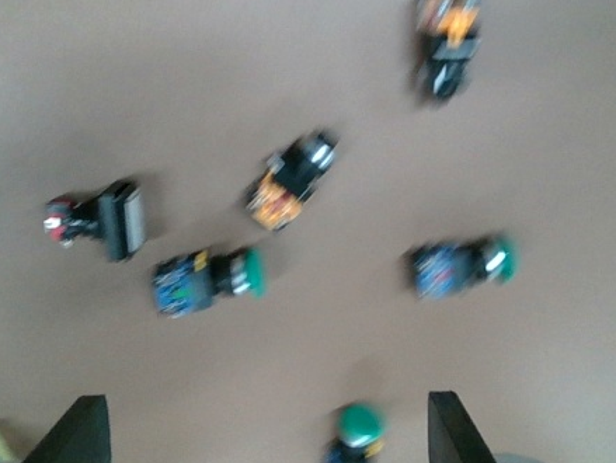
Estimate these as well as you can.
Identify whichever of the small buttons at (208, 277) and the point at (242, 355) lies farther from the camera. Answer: point at (242, 355)
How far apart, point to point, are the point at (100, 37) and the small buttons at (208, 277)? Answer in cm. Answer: 17.8
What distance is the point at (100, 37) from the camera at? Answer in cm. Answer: 34.5
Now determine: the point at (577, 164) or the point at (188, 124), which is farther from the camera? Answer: point at (577, 164)
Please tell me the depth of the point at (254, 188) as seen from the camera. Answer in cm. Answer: 40.2
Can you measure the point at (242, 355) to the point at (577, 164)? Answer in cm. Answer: 31.7
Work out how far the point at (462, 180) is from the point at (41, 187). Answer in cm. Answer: 31.3
